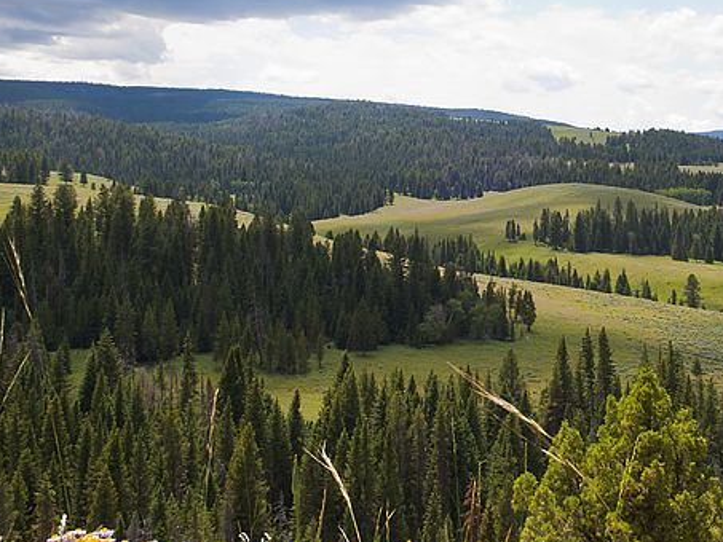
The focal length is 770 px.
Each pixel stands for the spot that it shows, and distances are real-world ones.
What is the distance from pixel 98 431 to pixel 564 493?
60.4 meters

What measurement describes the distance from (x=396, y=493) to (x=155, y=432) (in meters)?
21.9

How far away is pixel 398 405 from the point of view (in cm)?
7962

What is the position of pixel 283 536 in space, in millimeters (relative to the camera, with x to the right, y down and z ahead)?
(-873, 3194, 9736)

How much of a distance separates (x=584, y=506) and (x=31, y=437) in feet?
171

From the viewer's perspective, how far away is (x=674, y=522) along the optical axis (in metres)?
17.7

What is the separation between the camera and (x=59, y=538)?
16.8 ft

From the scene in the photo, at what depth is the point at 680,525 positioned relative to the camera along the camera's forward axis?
17646mm

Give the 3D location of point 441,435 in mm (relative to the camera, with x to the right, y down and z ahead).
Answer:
(6729, 13418, 63073)

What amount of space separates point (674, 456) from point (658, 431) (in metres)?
0.83

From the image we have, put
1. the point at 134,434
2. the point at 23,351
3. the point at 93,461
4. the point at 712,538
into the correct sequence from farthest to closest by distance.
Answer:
the point at 134,434, the point at 93,461, the point at 712,538, the point at 23,351

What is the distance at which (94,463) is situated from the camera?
2191 inches

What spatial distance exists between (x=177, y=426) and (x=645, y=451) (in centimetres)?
6146

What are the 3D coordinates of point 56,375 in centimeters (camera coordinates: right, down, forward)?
(-2575, 898, 7211)

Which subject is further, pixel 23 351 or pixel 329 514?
pixel 329 514

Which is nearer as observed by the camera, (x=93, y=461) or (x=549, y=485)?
(x=549, y=485)

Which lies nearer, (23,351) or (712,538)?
(23,351)

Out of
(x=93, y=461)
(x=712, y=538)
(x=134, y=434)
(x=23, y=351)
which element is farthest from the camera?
(x=134, y=434)

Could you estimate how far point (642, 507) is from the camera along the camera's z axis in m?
17.8

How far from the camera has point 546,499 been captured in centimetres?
1931

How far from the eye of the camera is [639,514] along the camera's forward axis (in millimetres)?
17757

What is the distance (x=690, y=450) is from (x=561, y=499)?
3449 millimetres

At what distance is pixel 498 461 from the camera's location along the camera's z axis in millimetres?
55761
